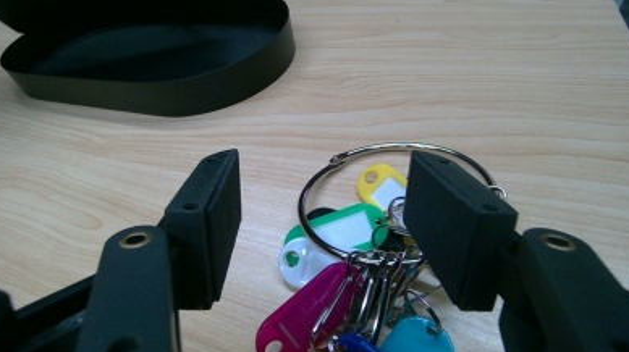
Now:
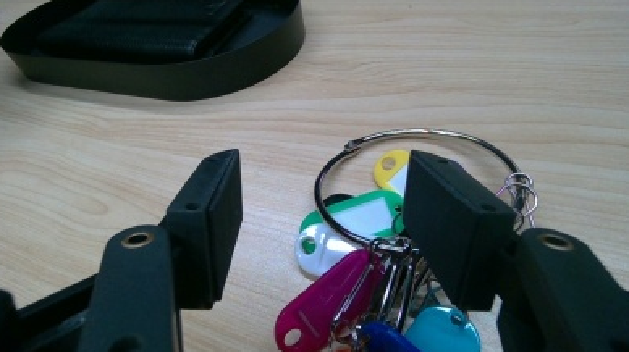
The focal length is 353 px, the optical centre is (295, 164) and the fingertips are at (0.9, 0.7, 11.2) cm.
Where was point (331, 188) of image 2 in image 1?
[316, 201]
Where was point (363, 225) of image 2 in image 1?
[343, 238]
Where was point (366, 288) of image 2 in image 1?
[344, 300]
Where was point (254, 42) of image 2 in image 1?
[247, 58]
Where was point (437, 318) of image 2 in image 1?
[413, 329]
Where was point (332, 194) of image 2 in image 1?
[316, 208]
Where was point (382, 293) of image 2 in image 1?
[360, 304]
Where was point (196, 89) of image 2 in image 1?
[189, 105]
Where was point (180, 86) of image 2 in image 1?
[174, 102]
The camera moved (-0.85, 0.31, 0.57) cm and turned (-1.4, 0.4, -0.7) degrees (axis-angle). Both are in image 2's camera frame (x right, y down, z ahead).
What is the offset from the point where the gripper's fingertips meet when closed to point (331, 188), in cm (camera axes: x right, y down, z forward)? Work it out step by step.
Match in image 1: (316, 201)
Lens distortion: small
With the camera's turn undone = (316, 201) rotated by (1.4, -0.4, 0.7) degrees = (313, 193)
Disparity in x = 313 - 331 = -18 px
Pixels from centre = 313 - 295 = 18 px
Depth = (focal length * move right - pixels from centre * move ahead) / disparity = (353 * (-0.85) - 18 * 0.57) / (-18) = (-300.05 - 10.26) / (-18) = -310.31 / (-18) = 17.2 cm
Right of the camera = (x - centre x) * depth / focal length = (331 - 295) * 17.2 / 353 = 1.8 cm
Down from the camera = (y - centre y) * depth / focal length = (188 - 164) * 17.2 / 353 = 1.2 cm
From the fingertips = (right, down, depth) - fingertips = (1.8, 1.2, 17.2) - (0.9, 0.7, 11.2) = (0.9, 0.5, 6.0) cm
If I closed now, would that point be between the fingertips? no
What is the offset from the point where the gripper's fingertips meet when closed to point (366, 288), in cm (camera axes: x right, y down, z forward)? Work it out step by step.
Match in image 1: (344, 300)
Lens distortion: small
With the camera's turn undone = (344, 300) rotated by (1.4, -0.4, 0.7) degrees = (339, 291)
Disparity in x = 339 - 366 = -27 px
Pixels from centre = 339 - 295 = 44 px
Depth = (focal length * move right - pixels from centre * move ahead) / disparity = (353 * (-0.85) - 44 * 0.57) / (-27) = (-300.05 - 25.08) / (-27) = -325.13 / (-27) = 12.0 cm
Right of the camera = (x - centre x) * depth / focal length = (366 - 295) * 12.0 / 353 = 2.4 cm
Down from the camera = (y - centre y) * depth / focal length = (288 - 164) * 12.0 / 353 = 4.2 cm
From the fingertips = (right, down, depth) - fingertips = (2.4, 4.2, 12.0) - (0.9, 0.7, 11.2) = (1.5, 3.5, 0.8) cm
If I closed now, would that point be between the fingertips? no
